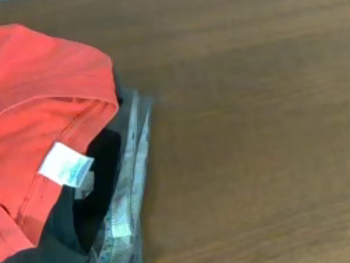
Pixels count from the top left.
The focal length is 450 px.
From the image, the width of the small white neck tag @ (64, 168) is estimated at 3.8 cm.
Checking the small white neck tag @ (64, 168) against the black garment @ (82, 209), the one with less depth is the small white neck tag.
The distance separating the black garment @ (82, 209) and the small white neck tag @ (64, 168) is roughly 7.6 cm.
